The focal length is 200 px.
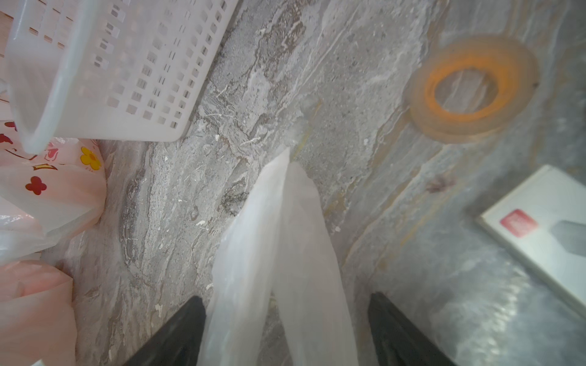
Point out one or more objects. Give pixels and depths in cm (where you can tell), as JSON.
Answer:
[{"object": "white perforated basket", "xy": [110, 63], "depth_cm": 14.0}, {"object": "tape ring", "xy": [472, 88]}, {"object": "white card", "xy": [539, 228]}]

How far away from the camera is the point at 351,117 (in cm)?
13.7

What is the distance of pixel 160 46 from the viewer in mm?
165

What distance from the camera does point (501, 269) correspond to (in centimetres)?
9.6

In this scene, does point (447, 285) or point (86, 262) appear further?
point (86, 262)

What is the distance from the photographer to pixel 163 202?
0.758 feet

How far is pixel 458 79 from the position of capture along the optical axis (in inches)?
4.39

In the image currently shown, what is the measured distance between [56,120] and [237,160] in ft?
0.378

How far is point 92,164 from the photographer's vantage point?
29.7 cm

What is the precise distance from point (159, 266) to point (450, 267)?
0.830 ft

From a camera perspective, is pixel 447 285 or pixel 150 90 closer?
pixel 447 285

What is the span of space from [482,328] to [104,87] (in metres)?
0.260

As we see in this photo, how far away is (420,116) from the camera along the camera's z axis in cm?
11.8

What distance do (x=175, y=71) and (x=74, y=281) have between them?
0.364 metres

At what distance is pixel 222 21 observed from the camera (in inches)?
7.81

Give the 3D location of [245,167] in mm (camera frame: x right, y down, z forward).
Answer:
(-37, -16, 178)

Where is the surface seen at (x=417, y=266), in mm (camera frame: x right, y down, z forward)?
(70, 40, 111)

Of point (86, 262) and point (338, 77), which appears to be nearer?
point (338, 77)
